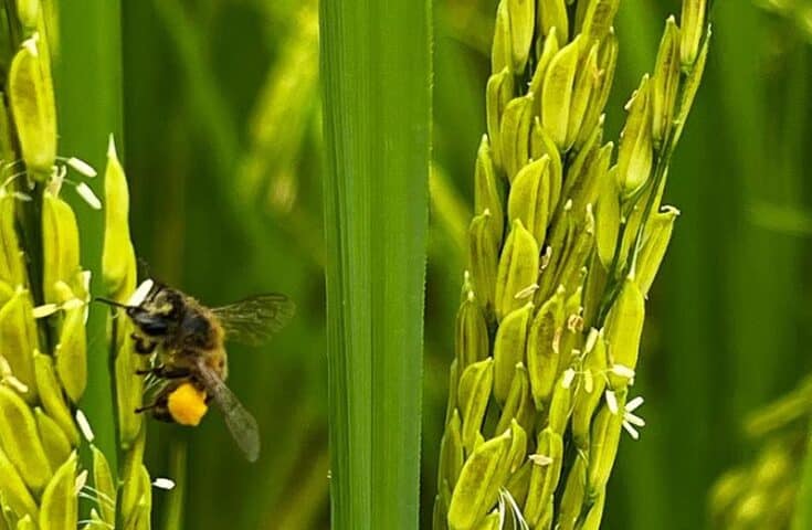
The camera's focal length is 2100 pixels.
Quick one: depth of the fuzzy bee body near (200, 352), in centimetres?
Maybe 17.5 centimetres.
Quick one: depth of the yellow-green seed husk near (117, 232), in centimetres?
Maybe 13.0 centimetres.
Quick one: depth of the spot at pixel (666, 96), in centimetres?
Maybe 13.7 centimetres.
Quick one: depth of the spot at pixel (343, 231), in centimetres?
Maybe 13.5 centimetres.
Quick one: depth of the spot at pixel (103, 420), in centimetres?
Maybe 15.1 centimetres.
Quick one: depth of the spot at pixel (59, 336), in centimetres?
Maybe 13.2 centimetres.
